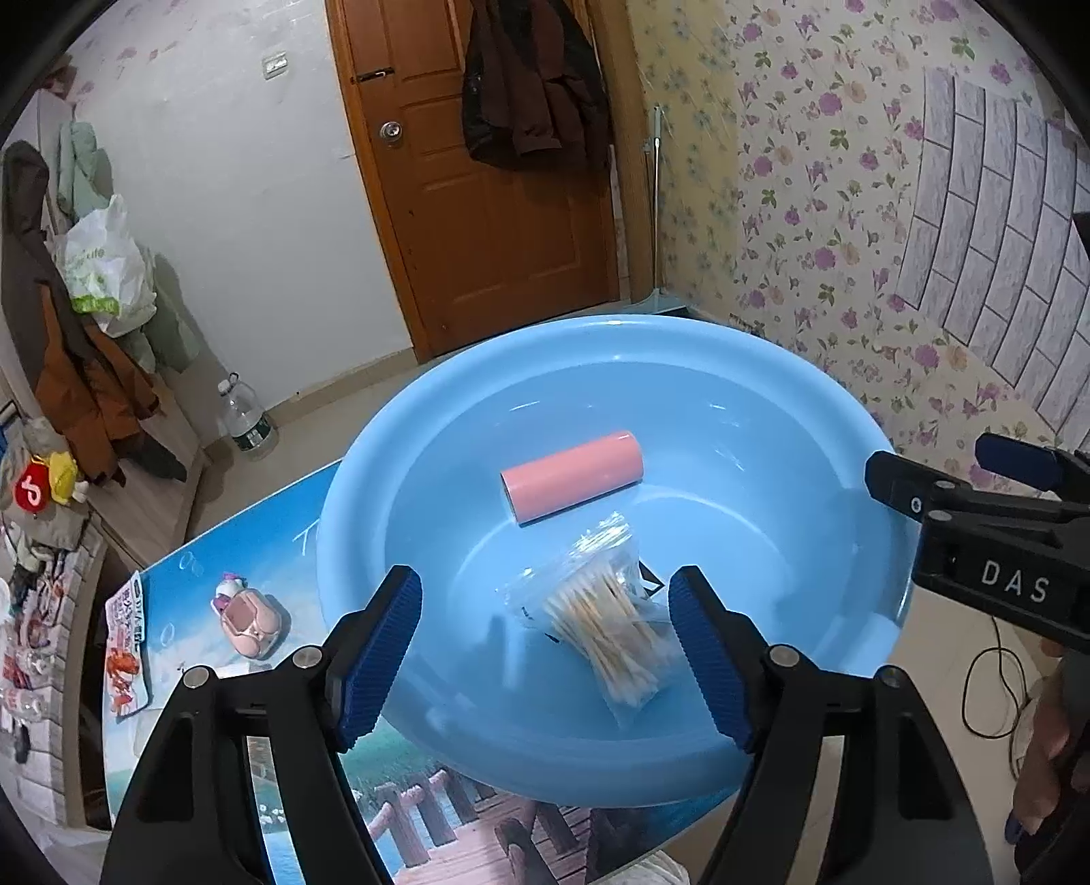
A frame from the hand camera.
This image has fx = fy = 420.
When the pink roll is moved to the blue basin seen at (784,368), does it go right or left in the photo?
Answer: right
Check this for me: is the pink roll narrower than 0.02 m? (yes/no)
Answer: No
